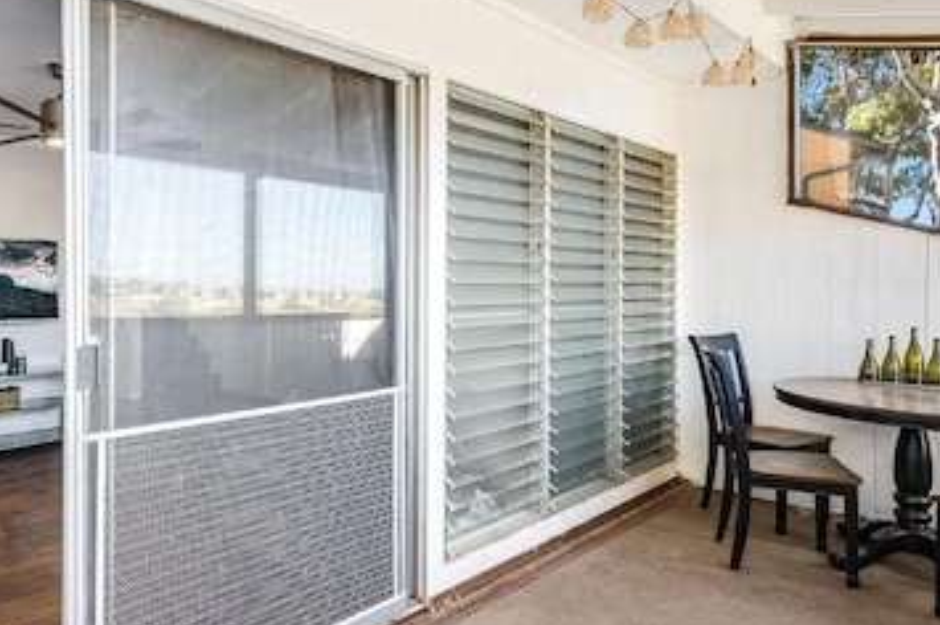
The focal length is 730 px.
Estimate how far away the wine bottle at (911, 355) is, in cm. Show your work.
Edge pixels: (916, 326), (909, 384)
True size ≈ 29.3 cm
Size in the image = √((916 - 909)² + (384 - 326)²) = 58 px
Distance from the camera = focal length × true size / size in the image = 730 × 29.3 / 58 = 368.8 cm
